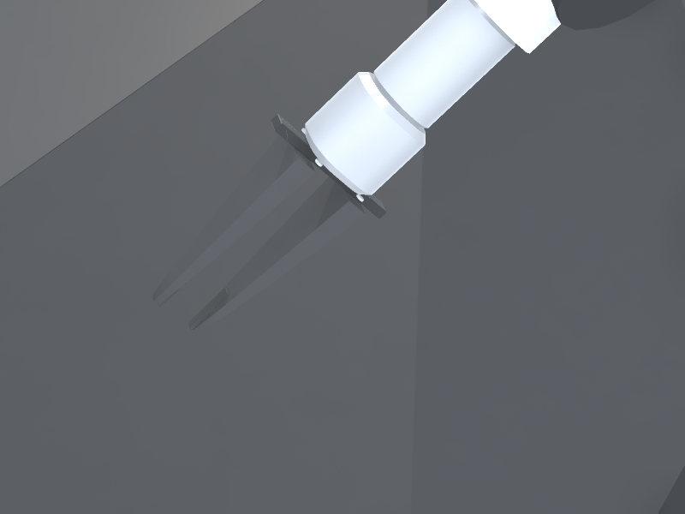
Please determine whether the surface at (232, 146) is closer to the camera than the surface at (397, 62). -> No.
Say which is more distant from the camera: the surface at (514, 30) or the surface at (294, 95). -> The surface at (294, 95).
Range to the surface at (184, 429), in feet? -> 4.2 ft.
Estimate the distance between the camera and the surface at (609, 171). Give it in feet. -> 4.4 ft.
